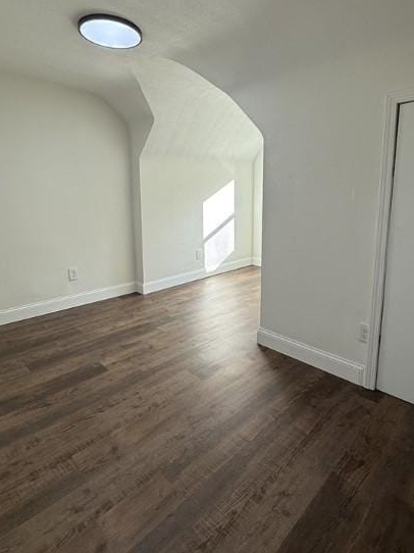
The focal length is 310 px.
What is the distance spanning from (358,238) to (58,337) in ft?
9.05

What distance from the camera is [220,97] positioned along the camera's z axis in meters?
3.25

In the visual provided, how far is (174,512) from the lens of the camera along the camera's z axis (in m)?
1.47

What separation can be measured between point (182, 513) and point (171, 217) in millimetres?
3361

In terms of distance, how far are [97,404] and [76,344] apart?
37.1 inches

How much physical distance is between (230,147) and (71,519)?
4.27 meters

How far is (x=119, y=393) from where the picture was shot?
228 centimetres

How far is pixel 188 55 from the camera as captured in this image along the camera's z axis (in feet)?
6.99

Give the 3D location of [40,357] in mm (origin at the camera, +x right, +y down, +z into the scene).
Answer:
(-1350, 636, 2782)

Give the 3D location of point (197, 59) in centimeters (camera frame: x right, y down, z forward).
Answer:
(-7, -161, 216)

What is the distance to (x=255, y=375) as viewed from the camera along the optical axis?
2.38 metres

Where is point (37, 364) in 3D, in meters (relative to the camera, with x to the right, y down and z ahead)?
(-1.32, 0.67, 2.68)

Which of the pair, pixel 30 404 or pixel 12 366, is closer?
pixel 30 404

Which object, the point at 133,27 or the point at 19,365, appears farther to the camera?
the point at 19,365

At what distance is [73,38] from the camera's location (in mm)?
2135

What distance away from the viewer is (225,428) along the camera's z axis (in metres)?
1.91

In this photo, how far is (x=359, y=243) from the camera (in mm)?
2015

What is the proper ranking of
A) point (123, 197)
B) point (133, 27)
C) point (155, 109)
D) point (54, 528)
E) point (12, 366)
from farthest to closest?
point (123, 197) → point (155, 109) → point (12, 366) → point (133, 27) → point (54, 528)

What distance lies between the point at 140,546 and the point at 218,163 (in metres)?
4.34

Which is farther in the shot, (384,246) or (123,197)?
(123,197)

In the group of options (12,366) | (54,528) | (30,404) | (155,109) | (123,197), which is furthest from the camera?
(123,197)

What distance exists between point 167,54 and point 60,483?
106 inches

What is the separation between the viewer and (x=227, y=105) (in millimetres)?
3473
